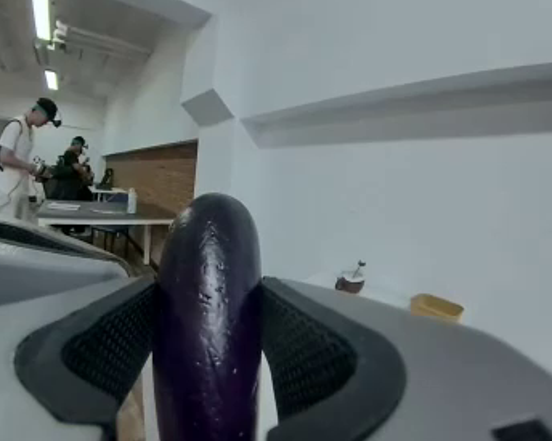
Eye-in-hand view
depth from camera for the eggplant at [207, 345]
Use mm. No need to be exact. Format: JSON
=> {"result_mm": 96}
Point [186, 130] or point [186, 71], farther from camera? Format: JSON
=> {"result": "point [186, 130]"}
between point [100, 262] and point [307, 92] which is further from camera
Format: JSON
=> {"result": "point [307, 92]"}
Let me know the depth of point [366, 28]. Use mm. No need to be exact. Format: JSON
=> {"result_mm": 753}
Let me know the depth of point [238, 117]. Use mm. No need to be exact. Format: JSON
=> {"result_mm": 1286}
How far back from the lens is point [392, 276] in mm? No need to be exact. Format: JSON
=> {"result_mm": 974}
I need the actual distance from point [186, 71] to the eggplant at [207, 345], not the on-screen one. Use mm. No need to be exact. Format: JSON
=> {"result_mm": 1714}
